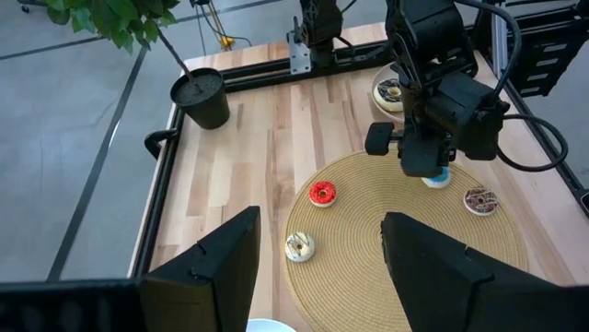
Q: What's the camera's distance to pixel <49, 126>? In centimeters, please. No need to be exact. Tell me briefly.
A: Pixel <49, 126> is at a depth of 230 centimeters.
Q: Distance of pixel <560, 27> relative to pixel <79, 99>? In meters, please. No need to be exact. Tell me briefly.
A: The estimated distance from pixel <560, 27> to pixel <79, 99> is 2.99 meters.
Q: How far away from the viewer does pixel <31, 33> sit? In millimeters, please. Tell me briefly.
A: The camera is separated from pixel <31, 33> by 3303 millimeters.
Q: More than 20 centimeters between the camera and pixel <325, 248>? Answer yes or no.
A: Yes
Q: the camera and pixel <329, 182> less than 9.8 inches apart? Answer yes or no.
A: No
